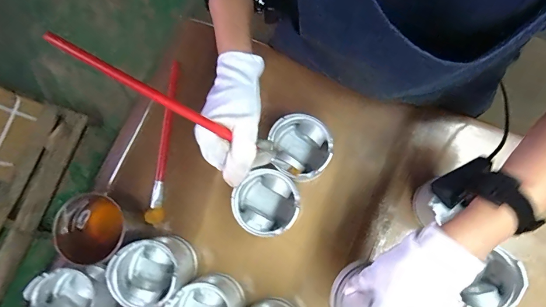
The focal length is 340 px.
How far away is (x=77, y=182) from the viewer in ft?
4.942

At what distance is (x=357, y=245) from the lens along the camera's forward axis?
0.533m

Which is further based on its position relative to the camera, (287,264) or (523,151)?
(287,264)

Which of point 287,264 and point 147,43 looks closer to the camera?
point 287,264

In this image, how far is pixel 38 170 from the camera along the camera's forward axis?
1.440 meters

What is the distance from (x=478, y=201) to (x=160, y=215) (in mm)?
448

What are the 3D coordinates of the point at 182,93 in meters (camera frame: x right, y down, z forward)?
(-0.154, -0.104, 0.594)

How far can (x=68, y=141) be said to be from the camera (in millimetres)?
1471

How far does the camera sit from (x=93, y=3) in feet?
5.669

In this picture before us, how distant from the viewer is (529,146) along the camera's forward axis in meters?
0.328

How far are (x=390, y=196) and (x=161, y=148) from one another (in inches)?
15.03

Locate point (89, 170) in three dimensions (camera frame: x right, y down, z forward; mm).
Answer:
(-798, 75, 1544)

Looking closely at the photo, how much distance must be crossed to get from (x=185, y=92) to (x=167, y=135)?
8.0 centimetres

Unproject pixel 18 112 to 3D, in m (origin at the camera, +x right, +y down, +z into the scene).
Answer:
(-0.975, -0.159, 1.370)

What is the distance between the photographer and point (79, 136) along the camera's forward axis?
1484mm

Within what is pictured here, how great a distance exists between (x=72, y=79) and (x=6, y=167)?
1.371 ft

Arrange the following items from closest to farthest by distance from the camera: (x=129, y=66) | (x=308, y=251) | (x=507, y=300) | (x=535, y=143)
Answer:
(x=535, y=143) → (x=507, y=300) → (x=308, y=251) → (x=129, y=66)

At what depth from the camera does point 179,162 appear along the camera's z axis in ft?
1.892

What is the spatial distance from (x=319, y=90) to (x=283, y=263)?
296 millimetres

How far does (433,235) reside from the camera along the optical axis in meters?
0.323

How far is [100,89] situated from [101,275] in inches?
48.81

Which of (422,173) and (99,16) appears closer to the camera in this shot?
(422,173)

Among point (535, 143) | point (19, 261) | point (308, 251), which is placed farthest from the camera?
point (19, 261)
